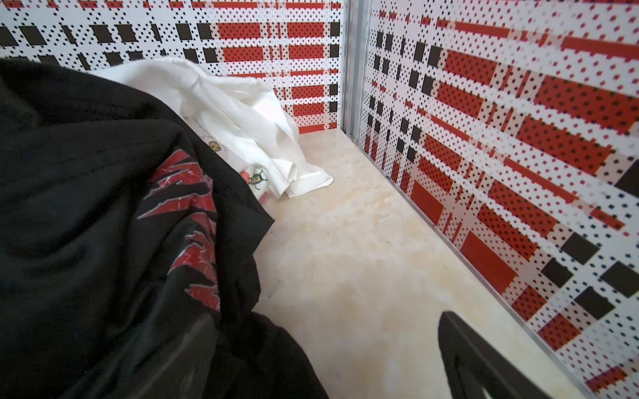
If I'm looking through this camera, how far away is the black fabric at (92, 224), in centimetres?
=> It's 10.0 centimetres away.
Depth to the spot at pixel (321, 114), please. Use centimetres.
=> The camera is 52.0 centimetres from the spot at pixel (321, 114).
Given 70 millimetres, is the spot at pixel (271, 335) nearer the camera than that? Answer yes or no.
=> no
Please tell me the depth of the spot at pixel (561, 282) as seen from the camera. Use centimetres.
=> Looks like 21.6 centimetres.
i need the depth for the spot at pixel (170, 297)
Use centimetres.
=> 10.9 centimetres from the camera.
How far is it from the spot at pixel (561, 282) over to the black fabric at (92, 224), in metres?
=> About 0.341 metres apart.
